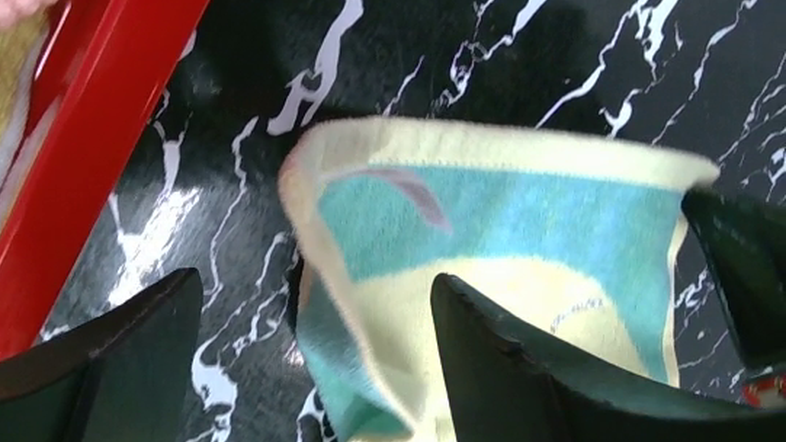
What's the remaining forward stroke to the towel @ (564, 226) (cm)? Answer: 7.2cm
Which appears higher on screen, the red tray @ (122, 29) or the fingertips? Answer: The red tray @ (122, 29)
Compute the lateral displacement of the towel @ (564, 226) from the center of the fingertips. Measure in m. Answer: Right by 0.104m
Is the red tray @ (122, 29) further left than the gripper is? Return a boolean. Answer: True
